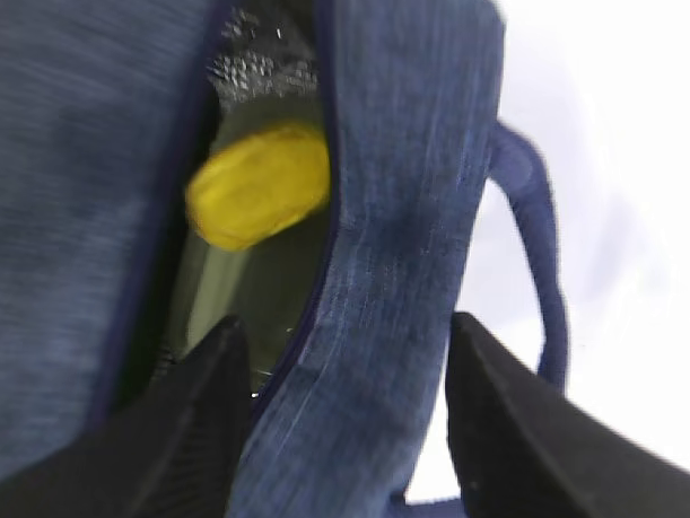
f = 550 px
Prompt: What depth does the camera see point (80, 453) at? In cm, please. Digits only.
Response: 7.2

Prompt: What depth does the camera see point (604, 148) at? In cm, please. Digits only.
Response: 34.4

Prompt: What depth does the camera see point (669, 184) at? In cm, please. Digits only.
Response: 34.7

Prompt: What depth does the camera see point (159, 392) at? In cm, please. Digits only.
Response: 8.7

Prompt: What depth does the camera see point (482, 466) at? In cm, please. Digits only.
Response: 9.6

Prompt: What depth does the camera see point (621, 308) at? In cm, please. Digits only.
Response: 35.0

